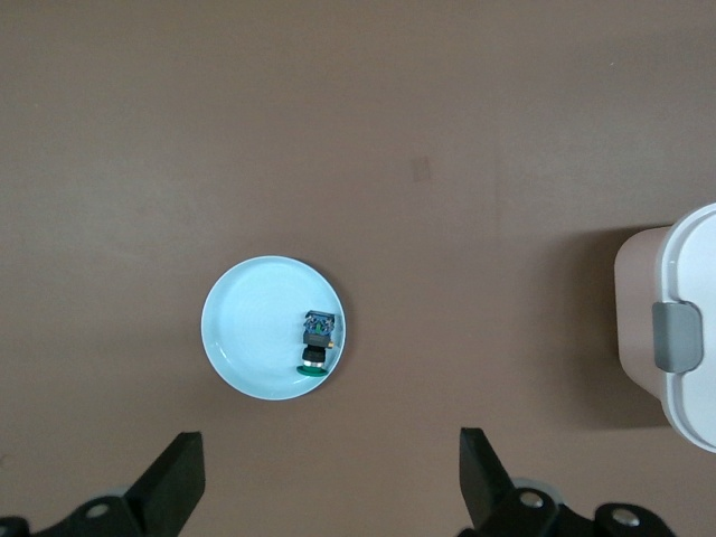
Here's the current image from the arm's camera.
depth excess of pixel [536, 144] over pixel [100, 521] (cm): 43.6
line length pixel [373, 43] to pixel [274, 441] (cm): 52.8
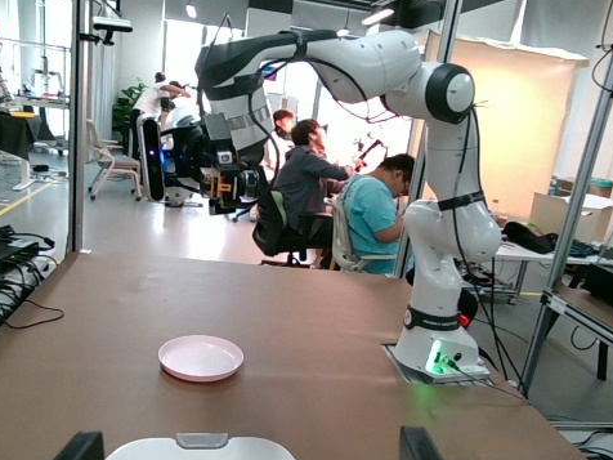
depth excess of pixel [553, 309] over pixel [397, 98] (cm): 103.8
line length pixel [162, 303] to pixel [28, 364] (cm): 42.4
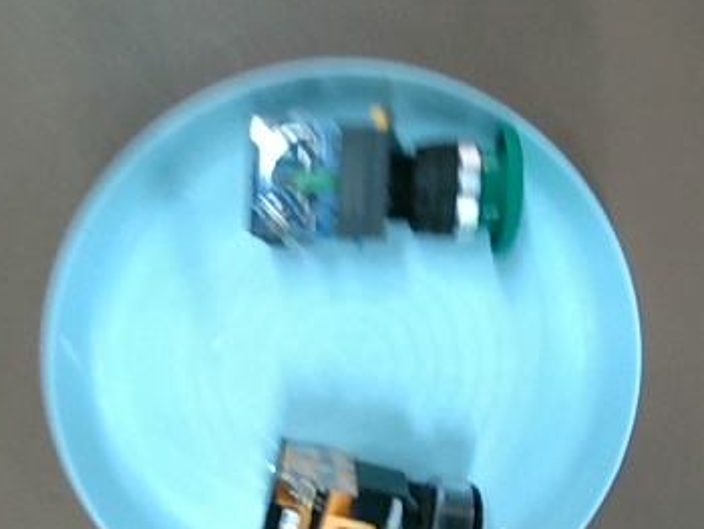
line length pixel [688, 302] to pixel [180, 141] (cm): 17.3
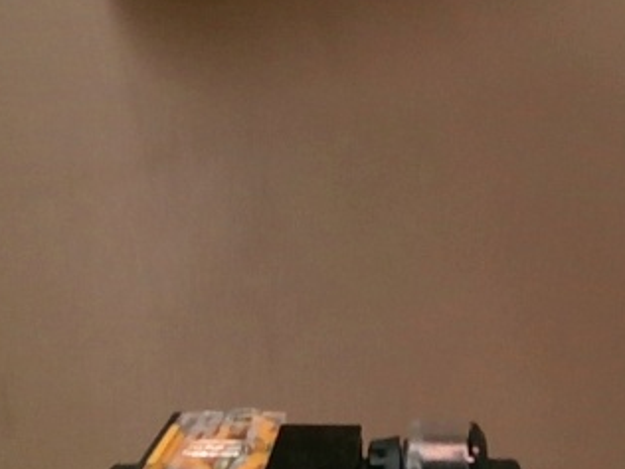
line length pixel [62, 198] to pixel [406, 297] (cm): 16.6
